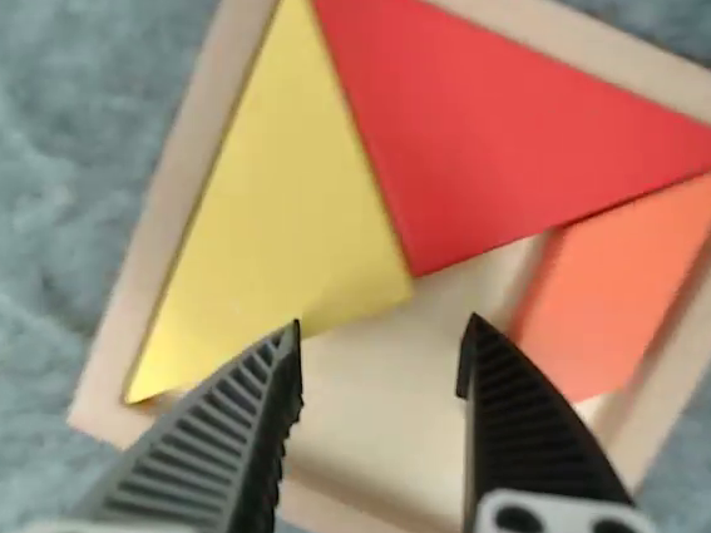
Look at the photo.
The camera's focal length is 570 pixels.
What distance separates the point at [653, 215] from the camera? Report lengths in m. 0.106
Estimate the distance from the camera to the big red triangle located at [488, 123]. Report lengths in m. 0.107
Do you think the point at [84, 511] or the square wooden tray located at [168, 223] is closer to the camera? point at [84, 511]
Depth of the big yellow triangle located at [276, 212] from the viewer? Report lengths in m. 0.113
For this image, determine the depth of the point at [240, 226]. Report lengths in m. 0.114
